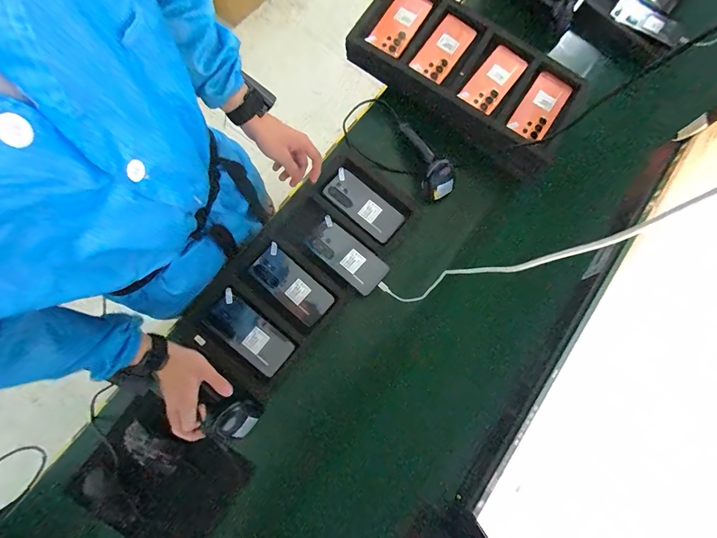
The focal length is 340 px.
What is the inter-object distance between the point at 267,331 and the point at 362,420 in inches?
9.47

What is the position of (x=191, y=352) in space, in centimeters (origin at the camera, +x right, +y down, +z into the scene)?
(-26.9, 13.5, 54.5)

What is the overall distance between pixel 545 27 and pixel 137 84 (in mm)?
986

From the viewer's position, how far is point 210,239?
54.8cm

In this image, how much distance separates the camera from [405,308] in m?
0.646

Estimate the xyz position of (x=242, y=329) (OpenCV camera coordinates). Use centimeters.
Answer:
(-22.0, 11.6, 64.2)

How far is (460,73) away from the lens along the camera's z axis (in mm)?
721

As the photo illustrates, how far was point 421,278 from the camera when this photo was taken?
0.660 m

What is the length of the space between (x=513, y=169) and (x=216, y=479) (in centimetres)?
80.9

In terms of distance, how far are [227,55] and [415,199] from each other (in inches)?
16.87

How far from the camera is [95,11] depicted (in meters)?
0.241

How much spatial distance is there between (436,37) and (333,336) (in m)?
0.673

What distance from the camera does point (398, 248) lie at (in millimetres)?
688

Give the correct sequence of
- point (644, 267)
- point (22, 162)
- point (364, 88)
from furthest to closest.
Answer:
1. point (364, 88)
2. point (644, 267)
3. point (22, 162)

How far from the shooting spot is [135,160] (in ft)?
1.012

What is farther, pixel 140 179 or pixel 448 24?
pixel 448 24

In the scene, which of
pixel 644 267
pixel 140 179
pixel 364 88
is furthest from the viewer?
pixel 364 88

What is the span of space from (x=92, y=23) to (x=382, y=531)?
702mm

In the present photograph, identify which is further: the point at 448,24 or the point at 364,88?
the point at 364,88

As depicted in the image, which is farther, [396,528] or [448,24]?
[448,24]

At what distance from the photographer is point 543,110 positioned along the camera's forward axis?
71.9 cm

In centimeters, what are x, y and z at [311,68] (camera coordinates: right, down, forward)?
(-21.2, -89.9, 151.3)

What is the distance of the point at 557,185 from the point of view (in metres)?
0.663
